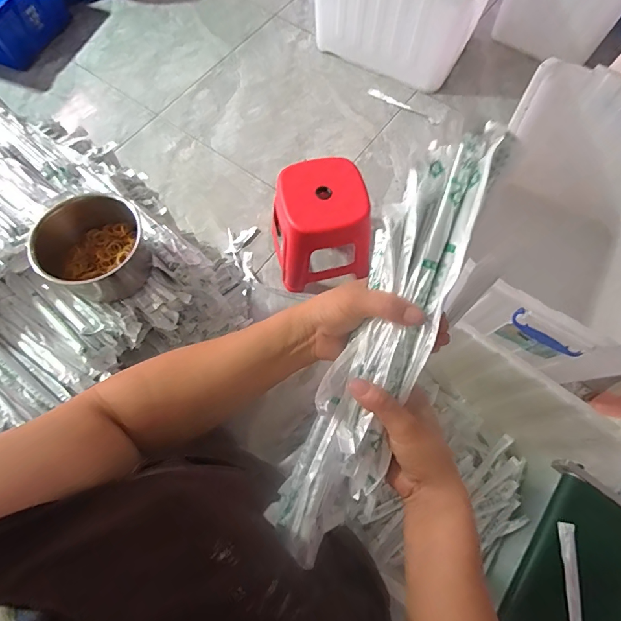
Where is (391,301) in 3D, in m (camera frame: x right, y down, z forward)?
(0.061, -0.007, 0.300)

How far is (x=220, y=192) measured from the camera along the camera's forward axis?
4.979ft

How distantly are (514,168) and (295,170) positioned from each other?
834mm

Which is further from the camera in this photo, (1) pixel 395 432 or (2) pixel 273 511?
(2) pixel 273 511

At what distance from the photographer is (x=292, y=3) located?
1907 millimetres

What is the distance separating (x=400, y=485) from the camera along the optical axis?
0.326 metres

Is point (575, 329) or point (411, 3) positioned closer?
point (575, 329)

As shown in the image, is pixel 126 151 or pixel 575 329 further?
pixel 126 151

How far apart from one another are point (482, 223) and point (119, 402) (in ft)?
5.409

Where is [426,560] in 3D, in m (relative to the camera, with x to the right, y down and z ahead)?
(0.087, 0.188, 0.302)

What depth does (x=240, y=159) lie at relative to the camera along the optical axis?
5.119 ft

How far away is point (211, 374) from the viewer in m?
0.336

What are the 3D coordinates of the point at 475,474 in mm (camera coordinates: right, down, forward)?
(429, 428, 1047)

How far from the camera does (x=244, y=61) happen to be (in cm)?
178.8

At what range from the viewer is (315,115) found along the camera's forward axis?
166.4 cm

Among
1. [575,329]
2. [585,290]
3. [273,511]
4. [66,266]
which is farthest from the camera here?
[585,290]

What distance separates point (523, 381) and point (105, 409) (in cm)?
86.6

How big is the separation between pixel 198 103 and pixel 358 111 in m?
0.670

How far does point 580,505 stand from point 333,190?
3.048ft

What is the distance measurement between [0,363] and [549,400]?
1000 millimetres

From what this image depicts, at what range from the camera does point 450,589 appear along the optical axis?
286mm

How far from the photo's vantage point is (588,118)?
1.236m

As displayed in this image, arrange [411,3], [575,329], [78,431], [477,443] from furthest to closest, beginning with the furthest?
[411,3]
[477,443]
[575,329]
[78,431]
